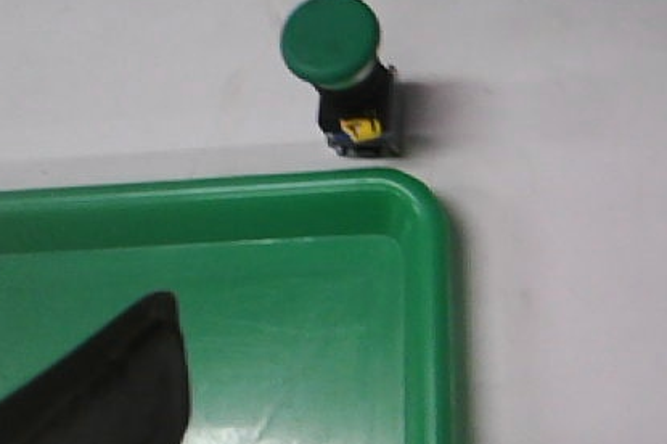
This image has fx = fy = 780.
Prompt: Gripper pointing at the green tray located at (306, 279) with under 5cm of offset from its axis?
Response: No

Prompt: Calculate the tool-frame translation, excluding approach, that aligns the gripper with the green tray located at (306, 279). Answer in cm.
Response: left by 5.5 / down by 10.3

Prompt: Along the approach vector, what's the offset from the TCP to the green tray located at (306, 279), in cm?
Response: 18.9

